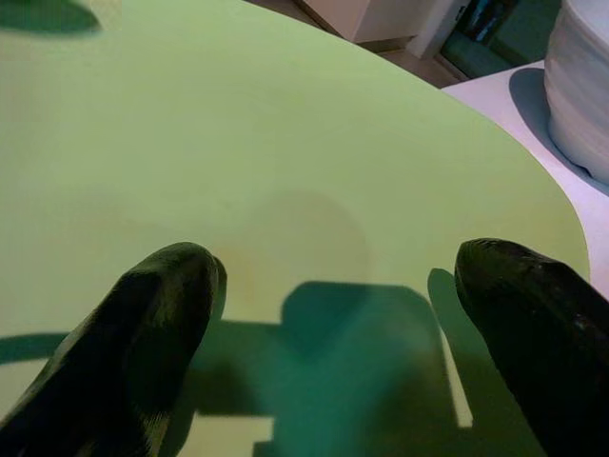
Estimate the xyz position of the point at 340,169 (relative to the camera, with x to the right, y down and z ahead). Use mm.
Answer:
(15, -20, 146)

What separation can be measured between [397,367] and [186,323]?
5.8 centimetres

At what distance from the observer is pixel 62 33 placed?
0.480 ft

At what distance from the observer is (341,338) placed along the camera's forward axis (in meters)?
0.11

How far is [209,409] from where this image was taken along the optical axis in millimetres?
88

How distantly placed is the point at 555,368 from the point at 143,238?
0.10 metres

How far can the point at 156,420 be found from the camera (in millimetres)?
69

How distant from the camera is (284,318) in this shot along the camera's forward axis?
0.347ft

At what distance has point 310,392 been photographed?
96 millimetres

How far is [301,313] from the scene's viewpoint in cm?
10.8

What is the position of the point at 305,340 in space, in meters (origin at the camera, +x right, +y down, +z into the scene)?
(0.001, 0.032, 0.103)

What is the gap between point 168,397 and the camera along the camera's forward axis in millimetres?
74

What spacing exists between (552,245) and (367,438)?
9.9cm

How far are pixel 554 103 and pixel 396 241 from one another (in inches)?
7.34

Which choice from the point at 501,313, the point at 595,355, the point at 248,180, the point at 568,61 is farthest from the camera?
the point at 568,61

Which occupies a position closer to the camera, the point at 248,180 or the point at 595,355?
the point at 595,355

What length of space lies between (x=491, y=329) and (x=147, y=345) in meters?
0.07

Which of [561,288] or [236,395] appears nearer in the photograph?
[561,288]

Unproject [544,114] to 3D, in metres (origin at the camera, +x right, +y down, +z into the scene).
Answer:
(0.178, -0.078, 0.275)

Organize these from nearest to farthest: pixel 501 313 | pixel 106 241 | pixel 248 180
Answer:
pixel 501 313 < pixel 106 241 < pixel 248 180

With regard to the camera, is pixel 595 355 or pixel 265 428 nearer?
pixel 595 355

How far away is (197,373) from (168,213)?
0.156 ft

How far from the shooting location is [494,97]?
0.880 ft
